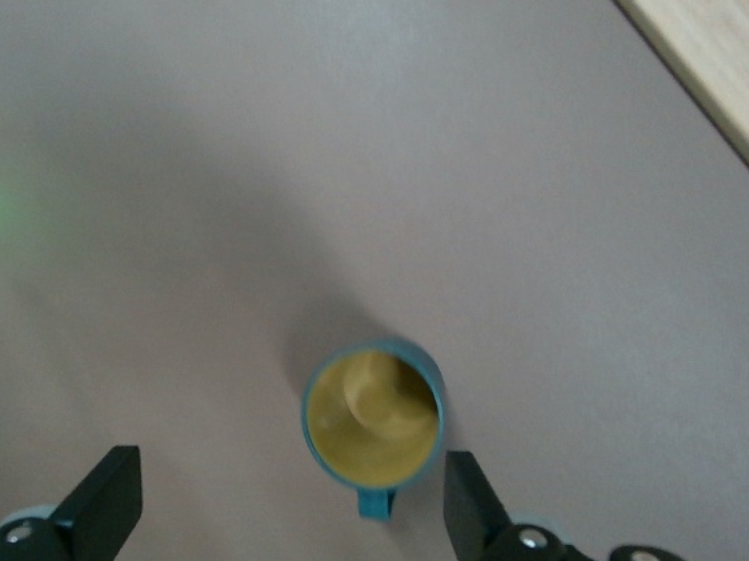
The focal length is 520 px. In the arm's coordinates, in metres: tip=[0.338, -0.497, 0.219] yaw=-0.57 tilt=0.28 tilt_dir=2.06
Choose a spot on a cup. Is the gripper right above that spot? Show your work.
Cup: at (371, 404)
Spot straight below the gripper: (387, 379)
Error right in the picture ≈ -0.013 m
Error up in the picture ≈ -0.019 m
Picture right, in the arm's axes = (cos(yaw), sin(yaw)) = (cos(-0.57), sin(-0.57)) = (0.842, -0.540)
Picture up, in the arm's axes = (-sin(yaw), cos(yaw)) = (0.540, 0.842)
Move = error right × picture right + error up × picture up = -0.013 × (0.842, -0.540) + (-0.019) × (0.540, 0.842) = (-0.021, -0.009) m
Goal = tip + move = (0.338, -0.497) + (-0.021, -0.009) = (0.317, -0.506) m
Distance to move = √((-0.021)² + (-0.009)²) = 0.023 m
Lined up (within 0.02 m)? 0.023 ≥ 0.02, so no
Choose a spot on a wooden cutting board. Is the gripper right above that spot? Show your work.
Wooden cutting board: at (688, 3)
Spot straight below the gripper: (387, 379)
Error right in the picture ≈ 0.201 m
Error up in the picture ≈ 0.242 m
Picture right, in the arm's axes = (cos(yaw), sin(yaw)) = (cos(-0.57), sin(-0.57)) = (0.842, -0.540)
Picture up, in the arm's axes = (-sin(yaw), cos(yaw)) = (0.540, 0.842)
Move = error right × picture right + error up × picture up = 0.201 × (0.842, -0.540) + 0.242 × (0.540, 0.842) = (0.300, 0.095) m
Goal = tip + move = (0.338, -0.497) + (0.300, 0.095) = (0.638, -0.402) m
Distance to move = √(0.300² + 0.095²) = 0.315 m
Lined up (within 0.02 m)? 0.315 ≥ 0.02, so no
